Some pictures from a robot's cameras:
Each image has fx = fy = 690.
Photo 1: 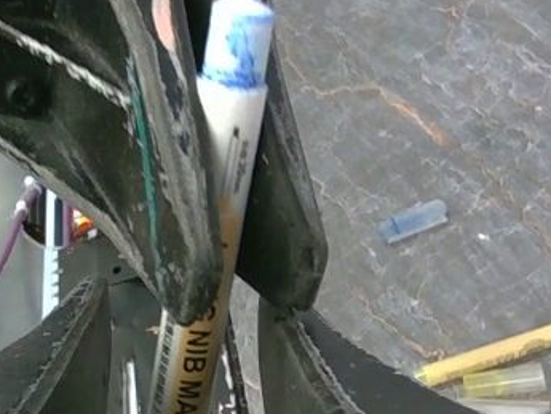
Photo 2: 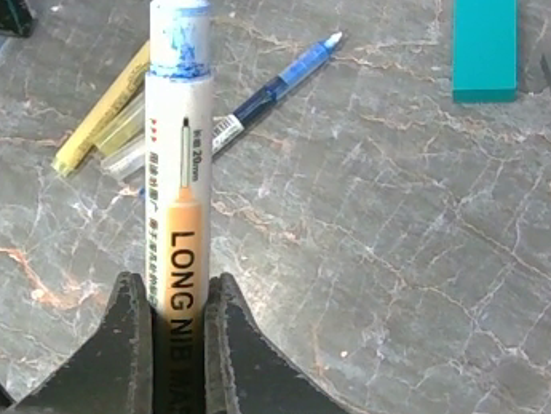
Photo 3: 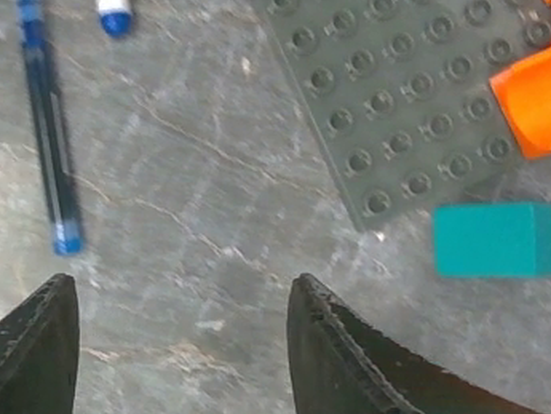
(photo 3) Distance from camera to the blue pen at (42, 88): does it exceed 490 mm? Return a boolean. False
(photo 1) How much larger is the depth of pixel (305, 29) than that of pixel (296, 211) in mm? 476 mm
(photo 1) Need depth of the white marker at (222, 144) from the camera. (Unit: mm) 109 mm
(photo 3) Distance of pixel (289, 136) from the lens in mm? 256 mm
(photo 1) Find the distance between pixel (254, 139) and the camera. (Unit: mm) 111 mm
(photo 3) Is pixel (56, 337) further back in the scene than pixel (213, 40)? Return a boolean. False
